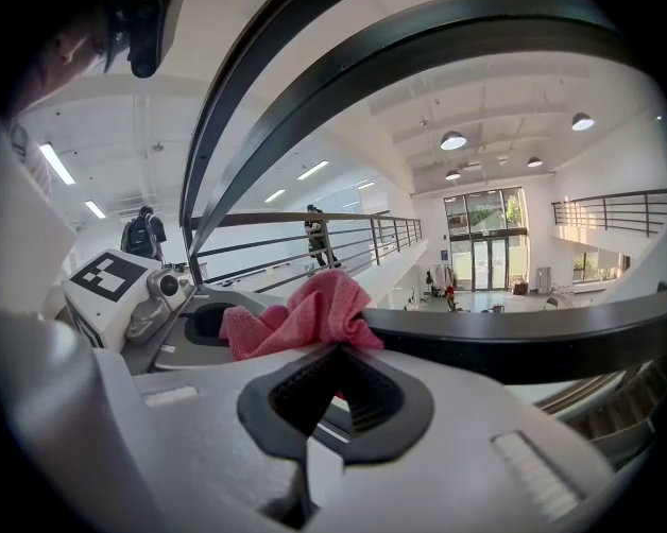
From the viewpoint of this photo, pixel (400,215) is 467.8 cm away.
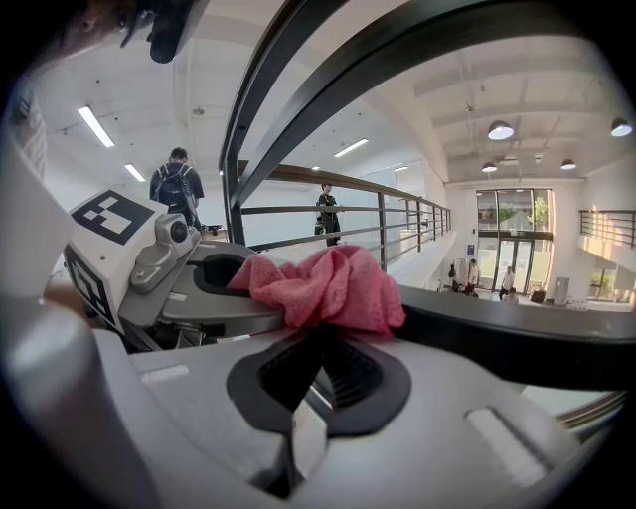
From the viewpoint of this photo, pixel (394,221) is 387.8 cm away.
